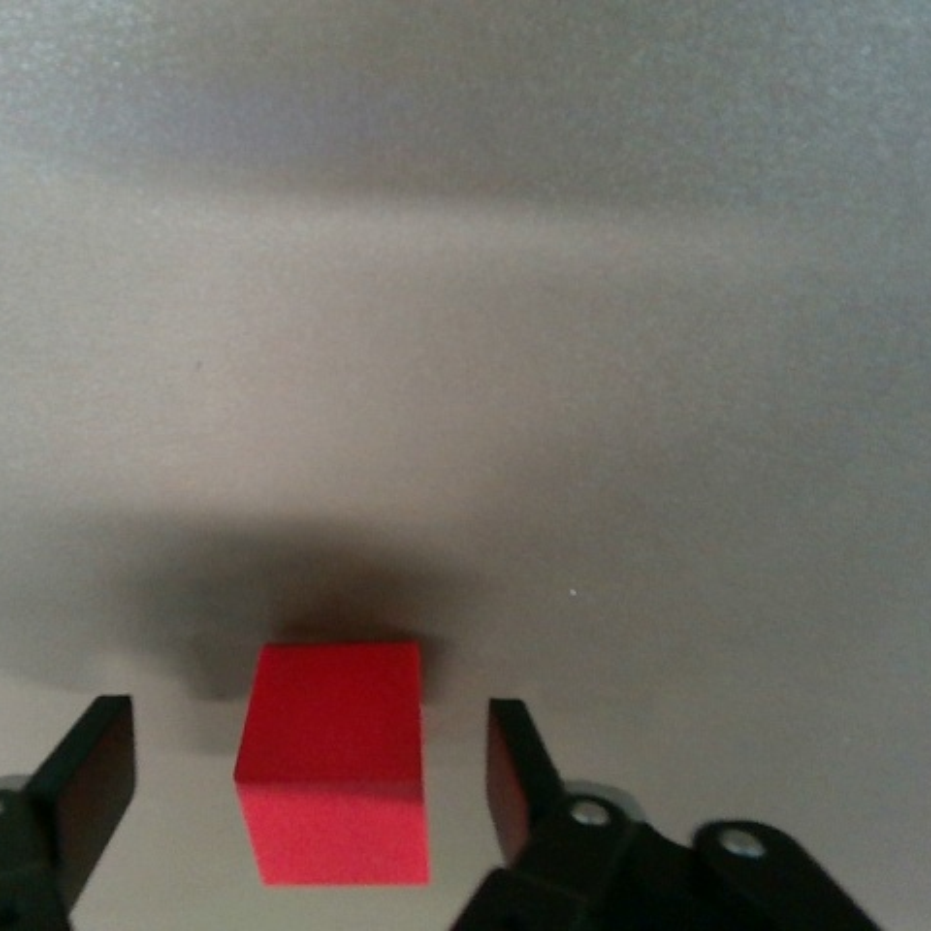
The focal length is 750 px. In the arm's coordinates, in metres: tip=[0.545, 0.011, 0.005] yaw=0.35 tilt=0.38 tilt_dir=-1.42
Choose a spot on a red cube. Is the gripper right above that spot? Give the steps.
Red cube: pixel (332, 761)
Where the gripper would land: (309, 757)
Error right in the picture ≈ 0.009 m
Error up in the picture ≈ 0.023 m
Picture right, in the arm's axes = (cos(yaw), sin(yaw)) = (cos(0.35), sin(0.35)) = (0.939, 0.343)
Picture up, in the arm's axes = (-sin(yaw), cos(yaw)) = (-0.343, 0.939)
Move = error right × picture right + error up × picture up = 0.009 × (0.939, 0.343) + 0.023 × (-0.343, 0.939) = (0.001, 0.025) m
Goal = tip + move = (0.545, 0.011) + (0.001, 0.025) = (0.546, 0.036) m
Length of the move = √(0.001² + 0.025²) = 0.025 m
Lined up (within 0.02 m)? 0.025 ≥ 0.02, so no
